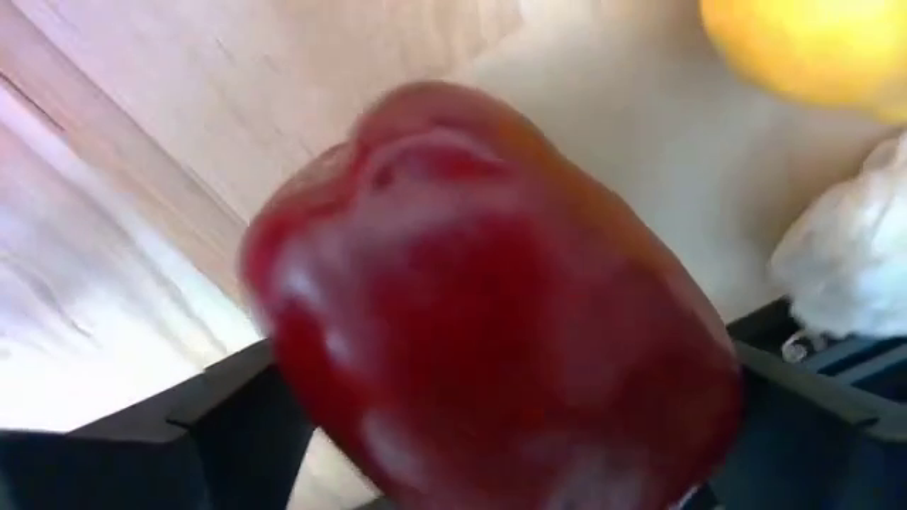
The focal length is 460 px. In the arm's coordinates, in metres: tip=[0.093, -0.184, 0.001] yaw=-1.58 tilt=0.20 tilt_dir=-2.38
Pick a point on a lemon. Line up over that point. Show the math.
Lemon: at (808, 51)
Where the gripper would land: (485, 300)
Offset right in the picture ~ 0.036 m
Offset up in the picture ~ 0.063 m
Picture right, in the arm's axes = (cos(yaw), sin(yaw)) = (cos(-1.58), sin(-1.58)) = (-0.009, -1.000)
Picture up, in the arm's axes = (-sin(yaw), cos(yaw)) = (1.000, -0.009)
Move = offset right * picture right + offset up * picture up = 0.036 * (-0.009, -1.000) + 0.063 * (1.000, -0.009) = (0.063, -0.037) m
Target = tip + move = (0.093, -0.184) + (0.063, -0.037) = (0.156, -0.221) m
Distance to move = sqrt(0.063**2 + (-0.037)**2) = 0.073 m
Already lined up (within 0.02 m)? 0.073 >= 0.02, so no
